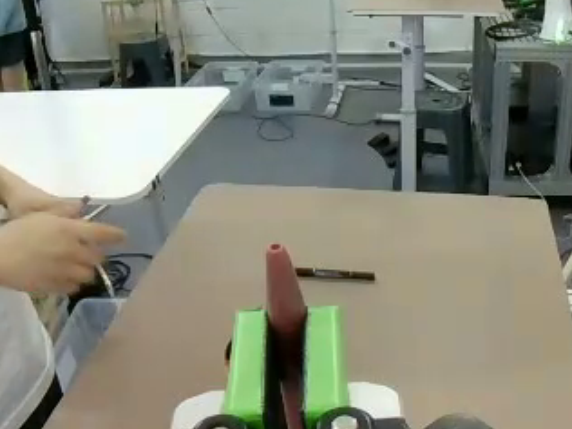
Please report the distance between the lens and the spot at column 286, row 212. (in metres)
1.071 metres
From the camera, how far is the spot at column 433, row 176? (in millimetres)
2874 millimetres
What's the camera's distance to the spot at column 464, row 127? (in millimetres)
2686 millimetres
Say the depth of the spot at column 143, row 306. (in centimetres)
87.9 centimetres
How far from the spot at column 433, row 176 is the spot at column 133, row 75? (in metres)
2.223 metres
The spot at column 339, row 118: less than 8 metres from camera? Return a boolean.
True
